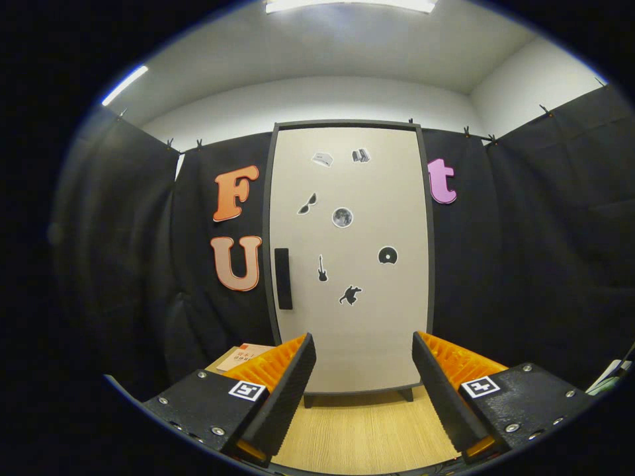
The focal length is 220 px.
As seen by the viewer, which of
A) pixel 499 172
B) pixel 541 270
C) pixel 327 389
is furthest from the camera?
pixel 499 172

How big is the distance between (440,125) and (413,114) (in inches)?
8.08

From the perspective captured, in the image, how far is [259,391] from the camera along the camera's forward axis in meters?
0.070

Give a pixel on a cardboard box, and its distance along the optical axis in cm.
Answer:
(242, 355), 66.1 cm

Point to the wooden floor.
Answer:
(362, 436)

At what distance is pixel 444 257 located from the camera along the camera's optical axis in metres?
0.921

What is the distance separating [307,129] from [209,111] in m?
1.516

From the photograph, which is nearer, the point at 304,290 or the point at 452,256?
the point at 304,290

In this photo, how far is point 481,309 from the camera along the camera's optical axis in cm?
86.0

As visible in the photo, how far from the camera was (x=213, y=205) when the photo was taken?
3.375 ft

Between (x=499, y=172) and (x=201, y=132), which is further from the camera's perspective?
(x=201, y=132)

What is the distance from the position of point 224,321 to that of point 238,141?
110.9 centimetres

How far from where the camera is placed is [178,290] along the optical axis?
968 millimetres

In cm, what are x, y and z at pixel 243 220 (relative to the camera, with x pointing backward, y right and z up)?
(-100.5, -35.9, 9.7)

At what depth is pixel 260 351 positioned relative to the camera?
698 mm

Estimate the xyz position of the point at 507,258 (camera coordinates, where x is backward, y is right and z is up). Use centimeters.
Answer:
(-80.7, 98.0, -11.3)

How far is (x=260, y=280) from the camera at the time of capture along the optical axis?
0.990 meters

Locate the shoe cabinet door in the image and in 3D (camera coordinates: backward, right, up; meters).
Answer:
[355, 264], at (-0.413, 0.073, -0.060)

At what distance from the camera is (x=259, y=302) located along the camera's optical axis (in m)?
0.994

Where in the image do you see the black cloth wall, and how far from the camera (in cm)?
(527, 251), 68.8 cm

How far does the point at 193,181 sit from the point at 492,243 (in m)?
1.680
